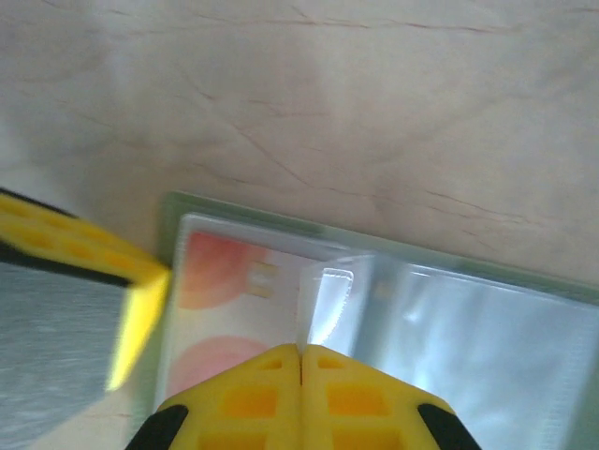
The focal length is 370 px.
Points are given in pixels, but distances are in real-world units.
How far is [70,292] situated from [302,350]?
0.054 m

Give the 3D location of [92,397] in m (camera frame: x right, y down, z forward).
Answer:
(-0.056, 0.047, 0.100)

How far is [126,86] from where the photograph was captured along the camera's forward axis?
128mm

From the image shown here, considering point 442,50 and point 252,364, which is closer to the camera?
point 252,364

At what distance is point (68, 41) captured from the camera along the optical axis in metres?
0.130

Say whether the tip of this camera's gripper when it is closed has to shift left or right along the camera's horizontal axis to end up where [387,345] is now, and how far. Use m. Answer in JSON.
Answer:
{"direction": "right", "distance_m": 0.029}

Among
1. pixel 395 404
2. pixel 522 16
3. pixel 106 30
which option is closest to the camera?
pixel 395 404

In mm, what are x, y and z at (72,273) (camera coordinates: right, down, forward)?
(-51, 11, 83)

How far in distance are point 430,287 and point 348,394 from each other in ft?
0.192

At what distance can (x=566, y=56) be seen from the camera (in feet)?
0.335

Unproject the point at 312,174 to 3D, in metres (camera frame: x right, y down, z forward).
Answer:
(0.006, -0.017, 0.121)

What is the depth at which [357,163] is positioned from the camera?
0.117 meters

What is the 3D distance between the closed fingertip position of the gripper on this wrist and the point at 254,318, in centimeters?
3.8

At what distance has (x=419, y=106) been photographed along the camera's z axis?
0.111m

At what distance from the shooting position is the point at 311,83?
0.382ft

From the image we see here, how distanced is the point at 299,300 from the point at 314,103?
2.54 inches

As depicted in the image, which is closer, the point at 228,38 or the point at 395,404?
the point at 395,404

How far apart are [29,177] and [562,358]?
7.80 inches

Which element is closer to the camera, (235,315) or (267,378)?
(267,378)

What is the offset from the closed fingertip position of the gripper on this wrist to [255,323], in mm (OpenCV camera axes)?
(-15, -1, 35)

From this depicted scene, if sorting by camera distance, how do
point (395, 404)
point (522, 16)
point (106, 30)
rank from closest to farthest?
point (395, 404) → point (522, 16) → point (106, 30)

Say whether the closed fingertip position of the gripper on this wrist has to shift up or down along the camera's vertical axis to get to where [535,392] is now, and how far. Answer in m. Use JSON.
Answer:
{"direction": "down", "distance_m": 0.018}

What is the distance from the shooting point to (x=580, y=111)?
0.103 meters

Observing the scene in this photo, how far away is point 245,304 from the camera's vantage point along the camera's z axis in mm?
128

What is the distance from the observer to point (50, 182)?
0.461 feet
